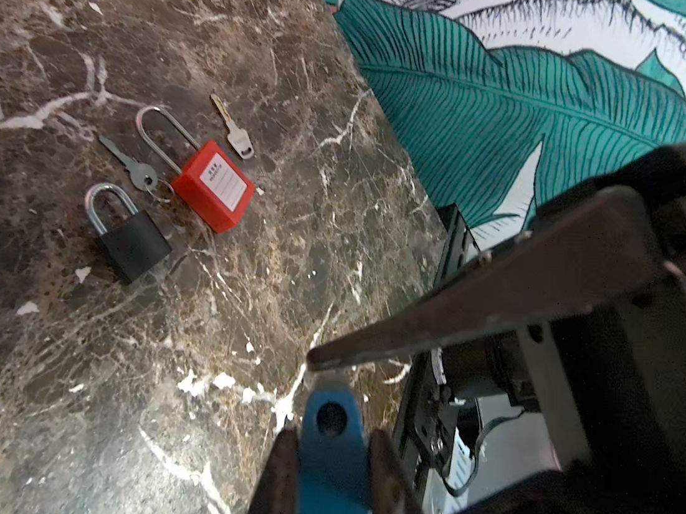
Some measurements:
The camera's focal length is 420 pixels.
Lengthwise, the dark padlock near (134, 242) comes in at around 5 cm.
Depth comparison of the red padlock near (213, 185) and the dark padlock near (134, 242): the farther is the red padlock.
